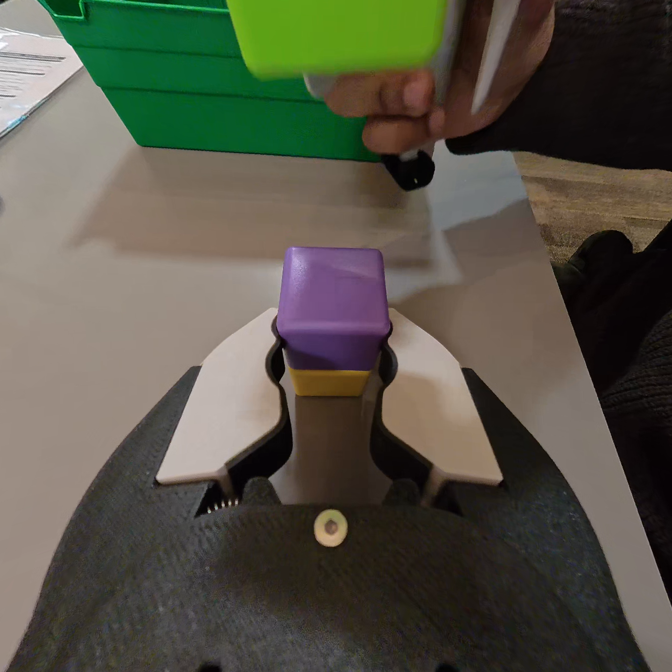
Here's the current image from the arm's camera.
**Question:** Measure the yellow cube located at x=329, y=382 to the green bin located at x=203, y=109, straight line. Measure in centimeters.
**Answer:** 27.4

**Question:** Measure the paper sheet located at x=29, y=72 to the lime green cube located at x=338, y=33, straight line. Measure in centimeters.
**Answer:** 54.6

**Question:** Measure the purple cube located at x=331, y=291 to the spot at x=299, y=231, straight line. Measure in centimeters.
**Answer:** 15.5

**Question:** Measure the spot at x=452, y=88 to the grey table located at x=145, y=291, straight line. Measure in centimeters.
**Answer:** 23.4

